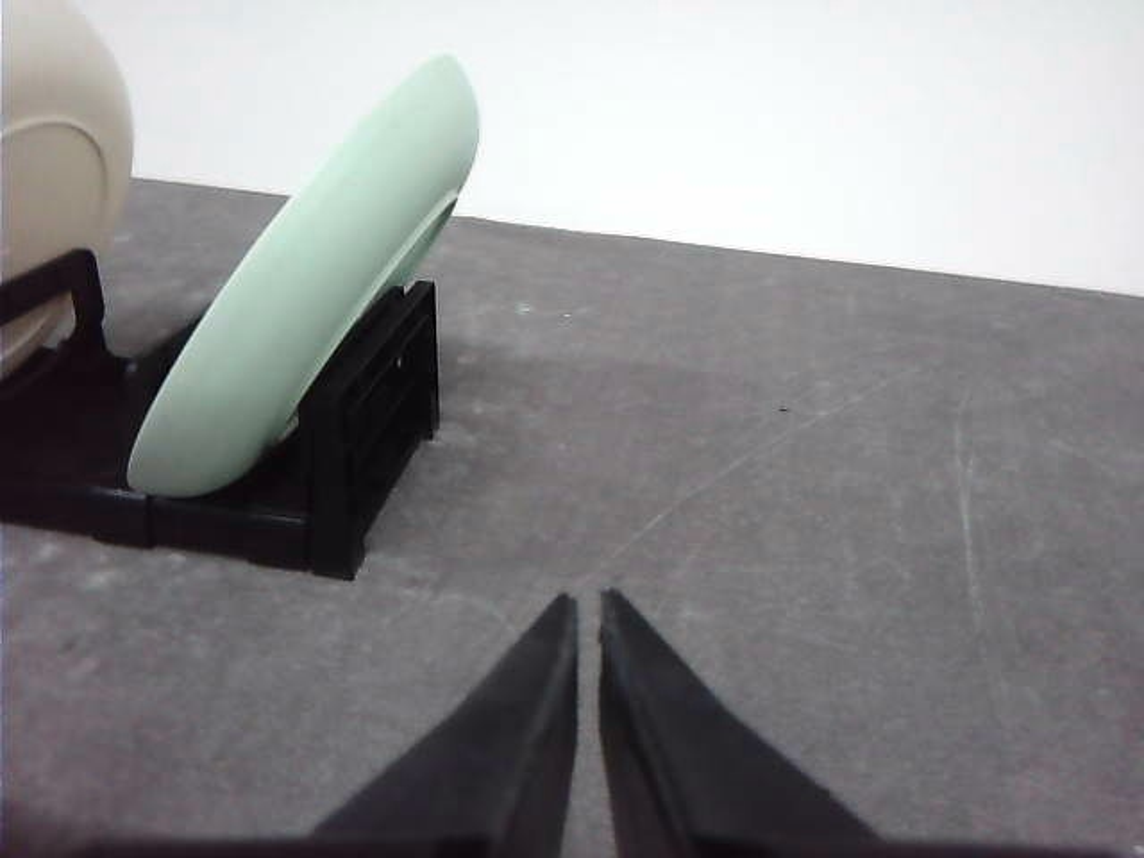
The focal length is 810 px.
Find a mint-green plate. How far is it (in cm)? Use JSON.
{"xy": [351, 240], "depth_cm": 23.6}
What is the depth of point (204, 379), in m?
0.23
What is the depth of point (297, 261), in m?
0.23
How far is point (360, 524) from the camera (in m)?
0.32
